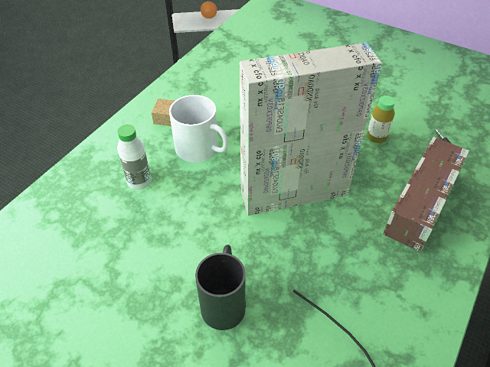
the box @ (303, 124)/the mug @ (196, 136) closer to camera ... the box
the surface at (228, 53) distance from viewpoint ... 1181 mm
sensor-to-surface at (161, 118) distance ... 995 mm
